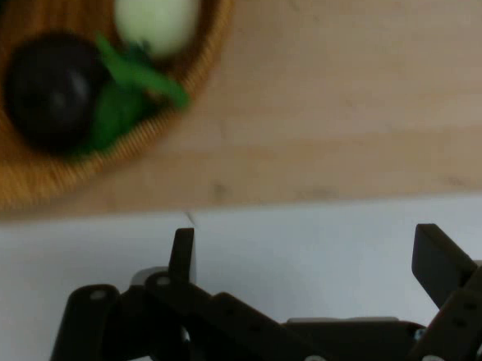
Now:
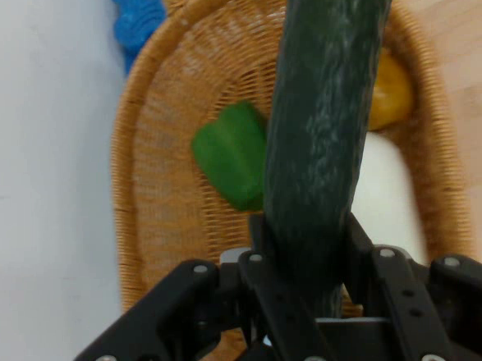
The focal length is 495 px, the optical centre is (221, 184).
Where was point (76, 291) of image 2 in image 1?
out of view
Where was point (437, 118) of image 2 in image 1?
out of view
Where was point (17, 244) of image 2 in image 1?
out of view
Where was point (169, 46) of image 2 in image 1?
out of view
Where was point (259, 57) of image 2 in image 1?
out of view
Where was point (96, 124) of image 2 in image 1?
out of view
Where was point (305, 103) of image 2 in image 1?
out of view
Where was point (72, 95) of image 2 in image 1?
out of view
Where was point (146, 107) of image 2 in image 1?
out of view
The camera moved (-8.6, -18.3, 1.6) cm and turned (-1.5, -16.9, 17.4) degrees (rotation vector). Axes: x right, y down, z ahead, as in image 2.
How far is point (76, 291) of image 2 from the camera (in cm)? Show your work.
In image 1: out of view, so can't triangulate
Estimated depth ≈ 53.8 cm
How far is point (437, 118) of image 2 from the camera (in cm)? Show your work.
In image 1: out of view, so can't triangulate
Estimated depth ≈ 31.2 cm
